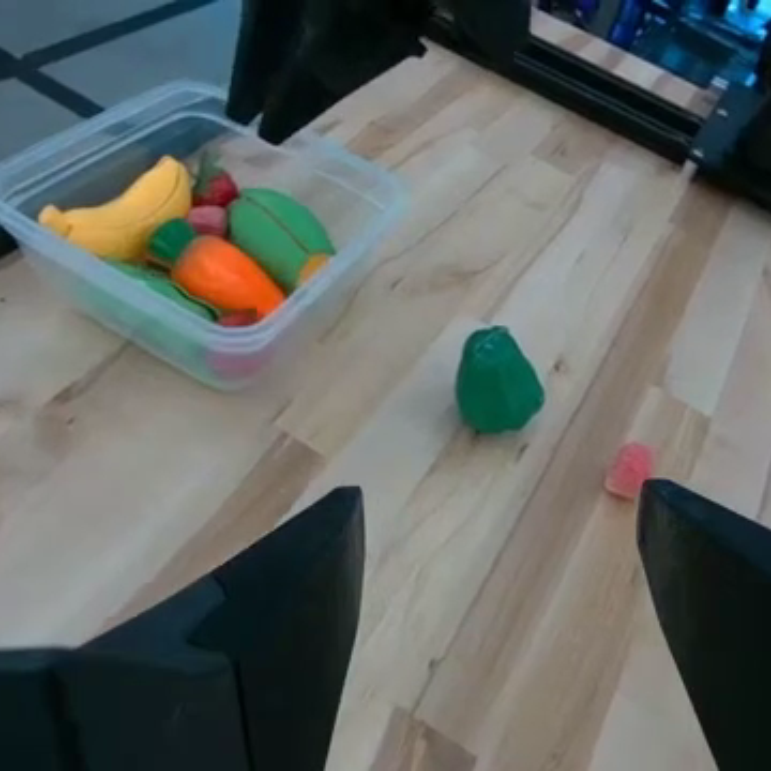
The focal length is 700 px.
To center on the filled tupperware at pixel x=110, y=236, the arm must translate left.
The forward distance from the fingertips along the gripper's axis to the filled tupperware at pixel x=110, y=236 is 289 mm.
